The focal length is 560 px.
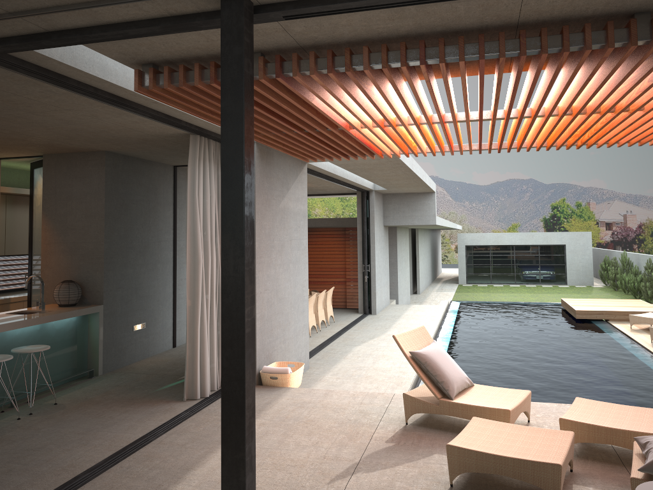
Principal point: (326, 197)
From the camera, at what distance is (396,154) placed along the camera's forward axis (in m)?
6.95

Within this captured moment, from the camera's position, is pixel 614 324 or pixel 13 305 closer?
pixel 13 305

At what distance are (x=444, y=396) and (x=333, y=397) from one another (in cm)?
149

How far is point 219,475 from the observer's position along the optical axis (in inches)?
167

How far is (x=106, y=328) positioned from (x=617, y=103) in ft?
21.4

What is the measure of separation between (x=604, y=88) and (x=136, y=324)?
22.2 ft

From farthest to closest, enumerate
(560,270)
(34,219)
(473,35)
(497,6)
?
(560,270) → (34,219) → (473,35) → (497,6)

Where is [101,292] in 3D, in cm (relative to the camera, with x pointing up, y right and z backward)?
(-125, -297, -745)

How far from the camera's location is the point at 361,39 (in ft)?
11.1

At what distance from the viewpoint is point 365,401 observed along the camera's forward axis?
6088 millimetres

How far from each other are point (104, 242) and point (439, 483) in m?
5.30

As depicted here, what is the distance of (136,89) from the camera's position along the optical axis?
377cm

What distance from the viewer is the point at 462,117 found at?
5100 millimetres

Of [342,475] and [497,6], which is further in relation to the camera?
[342,475]

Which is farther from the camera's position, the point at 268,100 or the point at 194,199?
the point at 194,199

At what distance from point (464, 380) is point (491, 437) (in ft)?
4.03

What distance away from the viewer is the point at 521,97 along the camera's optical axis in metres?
4.58

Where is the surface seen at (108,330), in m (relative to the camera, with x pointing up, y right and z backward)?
(-1.76, -2.91, -7.51)

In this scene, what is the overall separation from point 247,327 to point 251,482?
0.72m

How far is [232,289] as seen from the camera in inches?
104

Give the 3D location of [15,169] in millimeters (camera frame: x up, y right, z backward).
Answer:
(474, -5214, -9452)

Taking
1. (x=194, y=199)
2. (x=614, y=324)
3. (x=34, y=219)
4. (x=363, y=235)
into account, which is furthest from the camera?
(x=363, y=235)

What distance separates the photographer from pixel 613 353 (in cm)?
971
